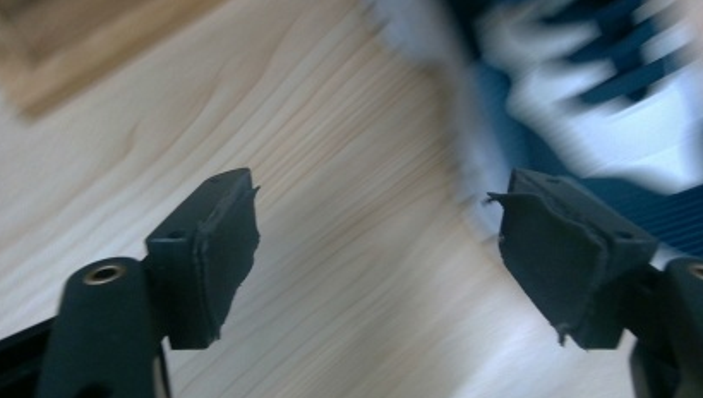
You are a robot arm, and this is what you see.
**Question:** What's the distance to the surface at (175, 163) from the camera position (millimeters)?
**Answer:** 180 mm

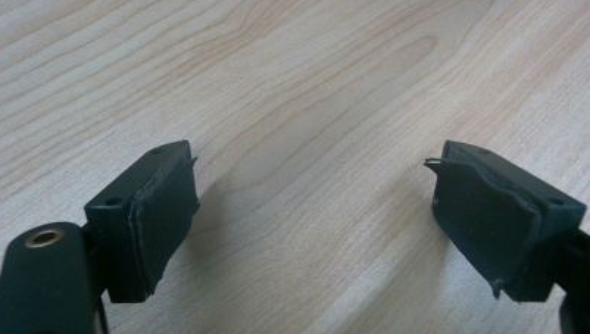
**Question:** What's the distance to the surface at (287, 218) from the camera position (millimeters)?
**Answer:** 105 mm

